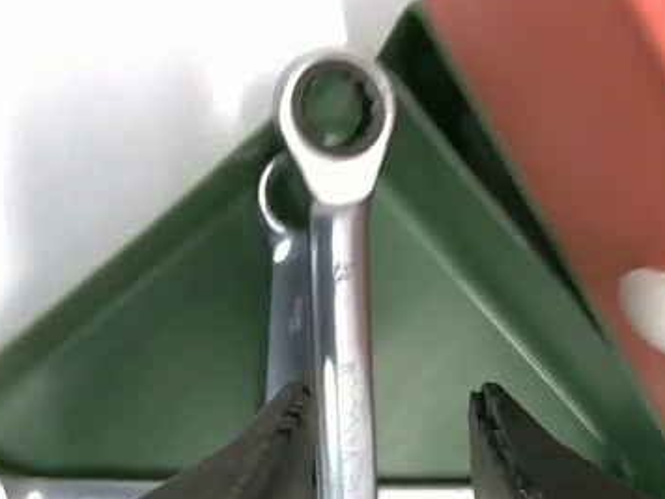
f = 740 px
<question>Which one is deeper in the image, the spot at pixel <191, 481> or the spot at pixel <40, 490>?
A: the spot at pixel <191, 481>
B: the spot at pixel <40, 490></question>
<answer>B</answer>
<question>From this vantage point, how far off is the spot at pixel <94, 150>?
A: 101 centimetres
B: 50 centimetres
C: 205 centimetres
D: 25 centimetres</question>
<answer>D</answer>
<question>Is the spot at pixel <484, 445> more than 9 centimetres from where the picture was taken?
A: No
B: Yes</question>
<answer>B</answer>
